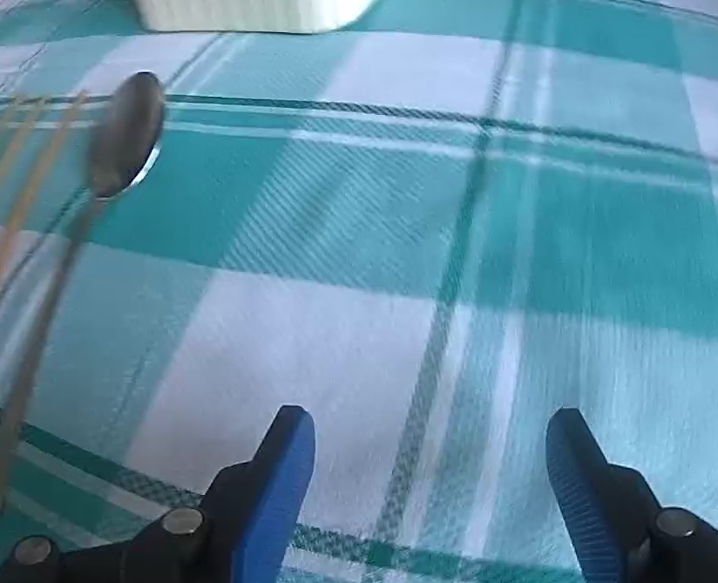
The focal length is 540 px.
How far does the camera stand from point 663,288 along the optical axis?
157mm

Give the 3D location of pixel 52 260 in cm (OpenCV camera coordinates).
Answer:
(-12.7, -1.1, 19.5)

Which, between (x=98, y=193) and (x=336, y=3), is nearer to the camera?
(x=98, y=193)

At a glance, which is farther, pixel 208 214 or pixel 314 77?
pixel 314 77

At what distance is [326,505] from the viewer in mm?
133

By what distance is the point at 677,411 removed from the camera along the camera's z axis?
13.3cm

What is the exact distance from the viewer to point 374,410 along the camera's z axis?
0.483 ft

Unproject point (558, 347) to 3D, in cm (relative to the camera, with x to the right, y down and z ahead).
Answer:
(5.9, 1.7, 15.1)

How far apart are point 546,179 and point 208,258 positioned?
5.05 inches

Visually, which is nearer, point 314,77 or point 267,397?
point 267,397

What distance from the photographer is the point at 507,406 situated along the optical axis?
0.468ft

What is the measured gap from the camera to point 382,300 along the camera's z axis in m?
0.168

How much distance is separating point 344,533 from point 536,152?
0.158m

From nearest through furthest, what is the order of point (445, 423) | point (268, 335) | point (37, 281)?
point (445, 423) → point (268, 335) → point (37, 281)

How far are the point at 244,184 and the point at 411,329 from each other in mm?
94

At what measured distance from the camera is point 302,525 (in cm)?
13.0

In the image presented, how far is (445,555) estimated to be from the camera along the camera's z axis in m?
0.122

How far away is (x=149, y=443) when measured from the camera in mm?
147

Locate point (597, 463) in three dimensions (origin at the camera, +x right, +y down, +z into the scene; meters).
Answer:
(0.044, 0.033, 0.089)

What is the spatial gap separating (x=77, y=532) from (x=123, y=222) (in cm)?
12.1

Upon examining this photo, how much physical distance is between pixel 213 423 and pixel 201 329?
0.034 meters

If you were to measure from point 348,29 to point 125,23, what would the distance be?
0.588 ft

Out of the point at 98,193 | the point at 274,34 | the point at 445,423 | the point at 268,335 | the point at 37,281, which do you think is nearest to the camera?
the point at 445,423
